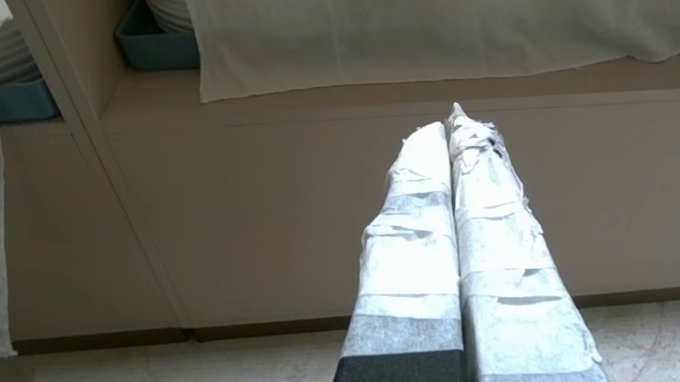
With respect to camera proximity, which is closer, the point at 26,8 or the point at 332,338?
the point at 26,8

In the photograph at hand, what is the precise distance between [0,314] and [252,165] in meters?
0.34

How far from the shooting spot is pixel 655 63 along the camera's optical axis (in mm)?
551

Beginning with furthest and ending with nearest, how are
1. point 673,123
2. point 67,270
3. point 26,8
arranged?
point 67,270 > point 673,123 > point 26,8

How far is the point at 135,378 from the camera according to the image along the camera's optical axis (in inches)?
31.81

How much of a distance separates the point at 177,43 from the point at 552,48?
400 mm

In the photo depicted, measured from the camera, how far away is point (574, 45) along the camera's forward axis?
559 millimetres

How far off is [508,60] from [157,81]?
0.37 metres

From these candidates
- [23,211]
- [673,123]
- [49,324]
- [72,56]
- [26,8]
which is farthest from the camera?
[49,324]

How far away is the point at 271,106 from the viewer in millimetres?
553

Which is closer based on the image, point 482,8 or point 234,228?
point 482,8

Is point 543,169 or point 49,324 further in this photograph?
point 49,324

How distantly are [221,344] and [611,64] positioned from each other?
0.65 meters

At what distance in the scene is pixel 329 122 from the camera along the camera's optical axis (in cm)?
55.3

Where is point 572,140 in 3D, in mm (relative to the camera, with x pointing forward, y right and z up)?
(569, 254, 55)

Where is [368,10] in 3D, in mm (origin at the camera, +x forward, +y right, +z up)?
(557, 30, 187)

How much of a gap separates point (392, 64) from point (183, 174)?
0.25m

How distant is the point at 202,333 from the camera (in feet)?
2.68

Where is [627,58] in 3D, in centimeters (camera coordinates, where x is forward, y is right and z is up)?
(56.1, 31.6, 14.6)

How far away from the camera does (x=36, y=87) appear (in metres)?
0.53

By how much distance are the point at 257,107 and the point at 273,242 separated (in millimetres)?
187

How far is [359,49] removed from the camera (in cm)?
57.1

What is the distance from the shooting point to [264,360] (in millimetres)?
802
